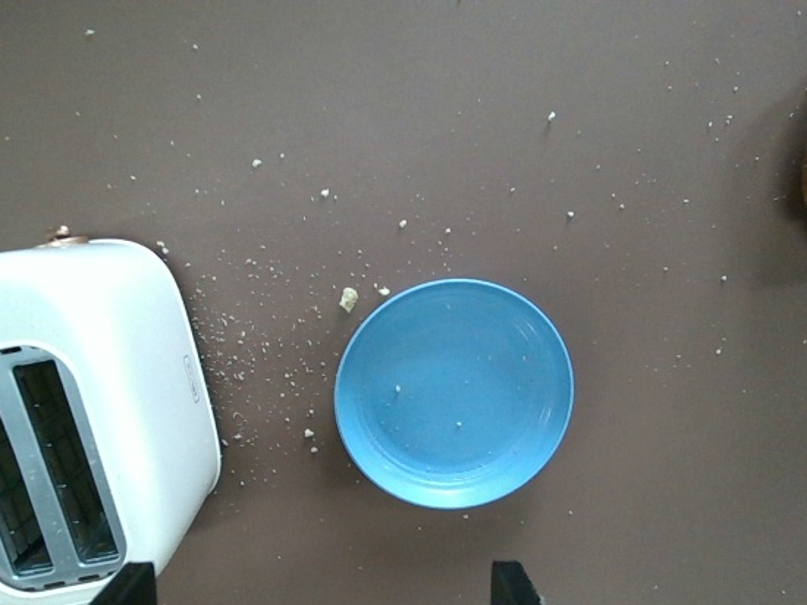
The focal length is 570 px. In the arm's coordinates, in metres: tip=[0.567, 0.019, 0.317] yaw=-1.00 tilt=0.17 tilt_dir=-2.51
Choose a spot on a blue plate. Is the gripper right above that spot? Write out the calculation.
Blue plate: at (455, 388)
Spot straight below the gripper: (345, 335)
Offset right in the picture ≈ 0.093 m
Offset up in the picture ≈ -0.047 m
Picture right, in the arm's axes = (cos(yaw), sin(yaw)) = (cos(-1.00), sin(-1.00)) = (0.540, -0.841)
Picture up, in the arm's axes = (-sin(yaw), cos(yaw)) = (0.841, 0.540)
Move = offset right × picture right + offset up × picture up = 0.093 × (0.540, -0.841) + (-0.047) × (0.841, 0.540) = (0.011, -0.104) m
Goal = tip + move = (0.567, 0.019) + (0.011, -0.104) = (0.578, -0.085) m
Length of the move = √(0.011² + (-0.104)²) = 0.105 m
Lined up (within 0.02 m)? 0.105 ≥ 0.02, so no
